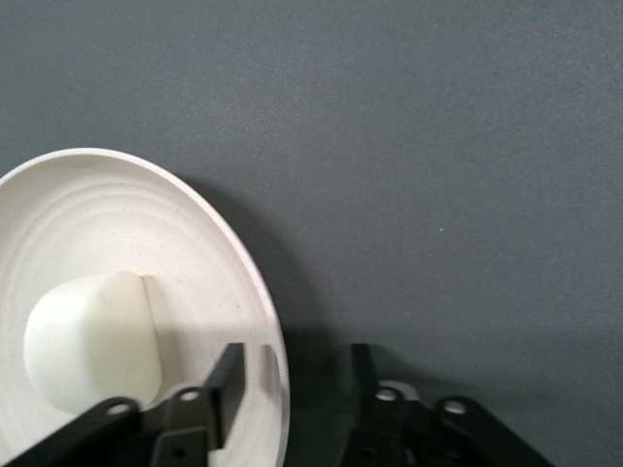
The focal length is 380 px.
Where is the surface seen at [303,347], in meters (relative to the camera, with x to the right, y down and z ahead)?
(-0.003, 0.049, 0.162)

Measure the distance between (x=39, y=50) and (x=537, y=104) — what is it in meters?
0.239

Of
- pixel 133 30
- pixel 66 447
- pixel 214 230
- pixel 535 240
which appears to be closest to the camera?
pixel 66 447

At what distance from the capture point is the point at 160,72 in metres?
0.179

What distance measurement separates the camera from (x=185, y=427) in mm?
100

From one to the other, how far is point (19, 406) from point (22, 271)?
0.236ft

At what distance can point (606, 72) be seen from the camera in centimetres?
12.9

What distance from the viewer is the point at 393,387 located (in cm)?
13.0

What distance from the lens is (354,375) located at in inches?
5.51

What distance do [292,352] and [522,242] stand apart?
4.01 inches

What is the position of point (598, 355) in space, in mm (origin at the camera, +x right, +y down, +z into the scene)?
(102, 43, 132)

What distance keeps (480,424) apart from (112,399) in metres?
0.107

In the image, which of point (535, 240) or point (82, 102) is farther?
point (82, 102)

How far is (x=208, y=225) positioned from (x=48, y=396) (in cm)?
9.0

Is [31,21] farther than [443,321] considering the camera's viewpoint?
Yes

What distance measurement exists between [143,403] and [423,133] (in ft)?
0.527

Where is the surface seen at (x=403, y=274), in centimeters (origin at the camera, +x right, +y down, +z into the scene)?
(3.6, 1.6, 15.0)

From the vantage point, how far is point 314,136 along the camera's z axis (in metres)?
0.159

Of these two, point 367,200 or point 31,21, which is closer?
point 367,200

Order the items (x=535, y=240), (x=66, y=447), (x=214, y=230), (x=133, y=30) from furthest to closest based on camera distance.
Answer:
(x=133, y=30) > (x=214, y=230) > (x=535, y=240) > (x=66, y=447)

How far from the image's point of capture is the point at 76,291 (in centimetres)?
15.3

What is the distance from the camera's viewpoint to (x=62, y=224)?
0.190 metres

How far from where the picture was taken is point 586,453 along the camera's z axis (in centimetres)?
13.4
